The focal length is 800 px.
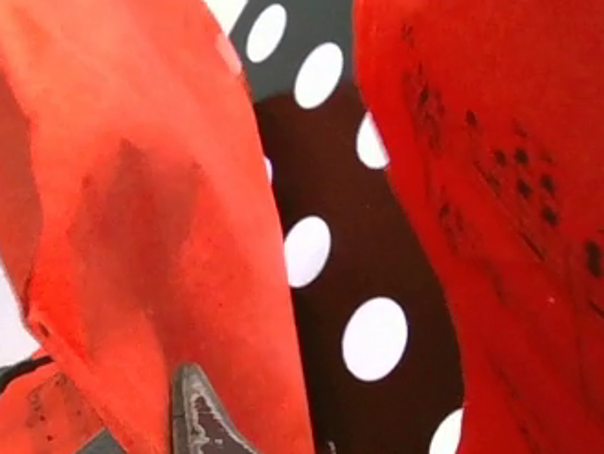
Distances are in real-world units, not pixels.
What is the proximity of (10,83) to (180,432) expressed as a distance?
5.1cm

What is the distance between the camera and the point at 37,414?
11.66 inches

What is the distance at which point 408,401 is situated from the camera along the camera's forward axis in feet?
0.63

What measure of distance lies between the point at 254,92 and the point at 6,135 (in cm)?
19.8

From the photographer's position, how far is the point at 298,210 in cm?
25.0

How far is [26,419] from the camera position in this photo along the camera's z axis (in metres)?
0.30

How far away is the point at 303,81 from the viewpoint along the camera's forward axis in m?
0.27

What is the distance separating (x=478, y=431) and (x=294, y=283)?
0.295 feet

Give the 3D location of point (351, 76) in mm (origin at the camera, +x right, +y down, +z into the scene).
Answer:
(14, -46, 250)

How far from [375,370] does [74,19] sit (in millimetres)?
123

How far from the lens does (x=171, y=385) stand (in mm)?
125

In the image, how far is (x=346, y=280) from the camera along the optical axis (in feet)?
0.73

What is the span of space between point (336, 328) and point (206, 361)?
0.09 m

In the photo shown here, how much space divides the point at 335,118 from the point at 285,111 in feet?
0.09

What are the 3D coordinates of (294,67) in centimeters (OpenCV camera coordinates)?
(-0.3, -5.4, 27.7)

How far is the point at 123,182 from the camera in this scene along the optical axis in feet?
0.38

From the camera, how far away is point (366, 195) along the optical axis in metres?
0.23

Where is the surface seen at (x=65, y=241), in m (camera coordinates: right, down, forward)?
(-0.031, 0.002, 0.100)
